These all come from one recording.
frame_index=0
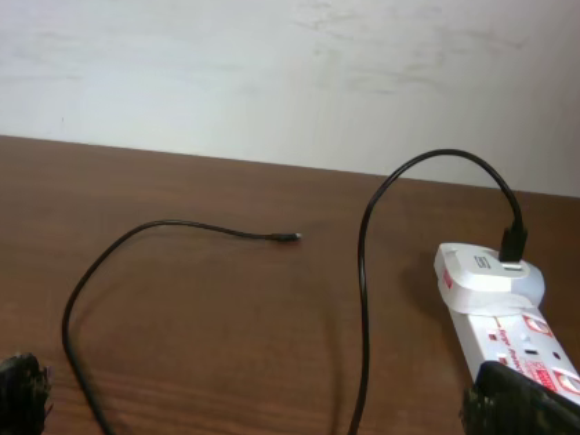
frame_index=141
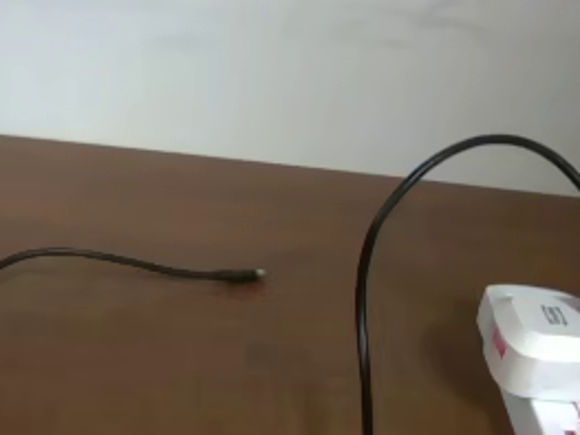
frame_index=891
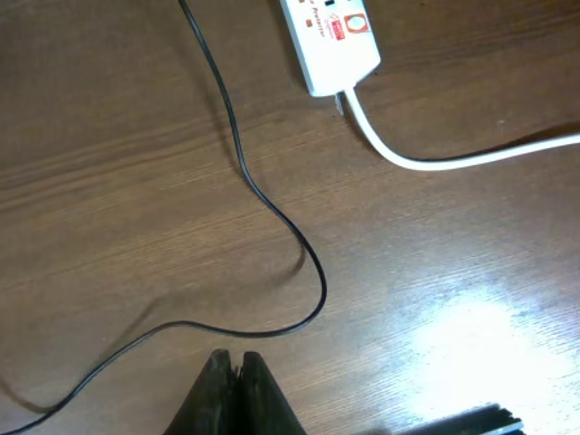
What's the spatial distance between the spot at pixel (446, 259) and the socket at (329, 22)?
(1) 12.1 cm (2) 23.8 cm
(2)
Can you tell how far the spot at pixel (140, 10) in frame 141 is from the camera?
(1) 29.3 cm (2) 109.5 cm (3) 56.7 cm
(3)
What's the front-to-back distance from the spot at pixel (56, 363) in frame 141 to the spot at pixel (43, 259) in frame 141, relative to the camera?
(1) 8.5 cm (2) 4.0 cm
(1)
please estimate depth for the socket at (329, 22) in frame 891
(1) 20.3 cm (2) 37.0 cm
(2)
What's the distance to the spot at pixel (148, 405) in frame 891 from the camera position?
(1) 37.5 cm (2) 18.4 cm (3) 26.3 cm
(1)
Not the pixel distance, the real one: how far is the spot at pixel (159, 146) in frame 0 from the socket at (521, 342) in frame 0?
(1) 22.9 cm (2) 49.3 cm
(2)
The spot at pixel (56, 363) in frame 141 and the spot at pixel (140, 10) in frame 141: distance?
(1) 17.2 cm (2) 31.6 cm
(2)
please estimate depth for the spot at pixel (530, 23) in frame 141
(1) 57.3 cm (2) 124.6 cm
(1)
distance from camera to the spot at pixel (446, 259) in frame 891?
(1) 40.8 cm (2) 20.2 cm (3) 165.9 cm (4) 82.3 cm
(1)
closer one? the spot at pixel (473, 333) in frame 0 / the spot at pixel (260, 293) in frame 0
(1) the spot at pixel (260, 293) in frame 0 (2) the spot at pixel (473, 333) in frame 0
(2)
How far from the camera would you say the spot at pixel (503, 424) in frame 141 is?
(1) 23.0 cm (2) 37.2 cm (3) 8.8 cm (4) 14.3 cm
(2)
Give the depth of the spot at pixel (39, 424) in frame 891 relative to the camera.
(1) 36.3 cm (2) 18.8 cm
(1)
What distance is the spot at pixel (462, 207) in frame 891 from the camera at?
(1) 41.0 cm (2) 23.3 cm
(1)
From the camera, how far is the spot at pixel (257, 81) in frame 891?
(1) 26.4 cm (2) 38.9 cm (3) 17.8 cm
(2)
